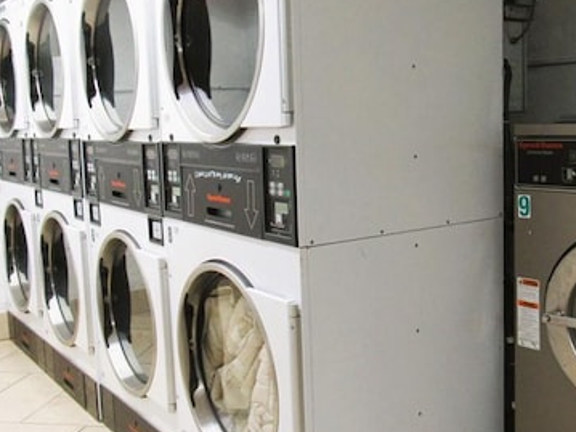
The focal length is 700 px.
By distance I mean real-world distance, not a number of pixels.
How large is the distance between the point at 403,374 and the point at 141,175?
48.8 inches

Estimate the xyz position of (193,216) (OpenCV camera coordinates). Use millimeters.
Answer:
(-307, -1, 2341)

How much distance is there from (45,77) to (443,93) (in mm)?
2447

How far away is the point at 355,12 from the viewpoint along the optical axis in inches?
73.3

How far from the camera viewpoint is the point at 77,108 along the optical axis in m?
3.20

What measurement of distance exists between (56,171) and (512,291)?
2.33 metres

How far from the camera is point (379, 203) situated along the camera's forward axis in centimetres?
194

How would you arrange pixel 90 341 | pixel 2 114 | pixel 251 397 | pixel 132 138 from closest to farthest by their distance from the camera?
1. pixel 251 397
2. pixel 132 138
3. pixel 90 341
4. pixel 2 114

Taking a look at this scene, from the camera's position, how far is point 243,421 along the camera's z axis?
236cm

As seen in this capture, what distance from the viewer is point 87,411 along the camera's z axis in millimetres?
3525

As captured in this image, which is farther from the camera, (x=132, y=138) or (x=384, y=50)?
(x=132, y=138)

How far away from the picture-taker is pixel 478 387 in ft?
7.28

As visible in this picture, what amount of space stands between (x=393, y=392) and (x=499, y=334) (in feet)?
1.55

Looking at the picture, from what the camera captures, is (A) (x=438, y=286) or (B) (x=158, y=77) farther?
(B) (x=158, y=77)

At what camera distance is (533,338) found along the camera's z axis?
2035 millimetres

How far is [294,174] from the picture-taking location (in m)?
1.81

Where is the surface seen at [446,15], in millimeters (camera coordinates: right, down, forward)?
(478, -604, 2054)

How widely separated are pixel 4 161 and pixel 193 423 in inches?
105

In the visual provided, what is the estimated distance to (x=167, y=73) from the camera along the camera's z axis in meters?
2.36

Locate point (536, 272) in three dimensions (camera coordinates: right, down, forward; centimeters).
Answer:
(73, 17, 201)

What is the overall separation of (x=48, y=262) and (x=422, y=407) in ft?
7.96

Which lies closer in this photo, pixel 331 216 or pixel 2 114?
pixel 331 216

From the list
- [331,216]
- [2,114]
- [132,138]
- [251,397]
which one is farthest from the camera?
[2,114]
